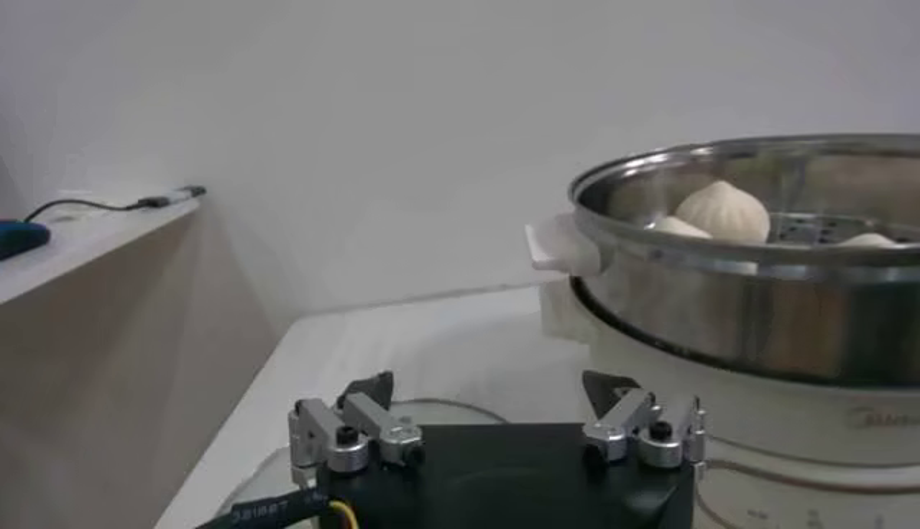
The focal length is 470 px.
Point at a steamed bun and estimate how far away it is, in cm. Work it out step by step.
Location: (723, 210)
Endpoints: (690, 195), (767, 233)
Apparent size = √((767 − 690)² + (233 − 195)²) = 86 px
True size ≈ 6.8 cm
Distance = focal length × true size / apparent size = 470 × 6.8 / 86 = 37.2 cm
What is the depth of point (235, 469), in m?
0.45
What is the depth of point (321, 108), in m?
0.63
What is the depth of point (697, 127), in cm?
64.3
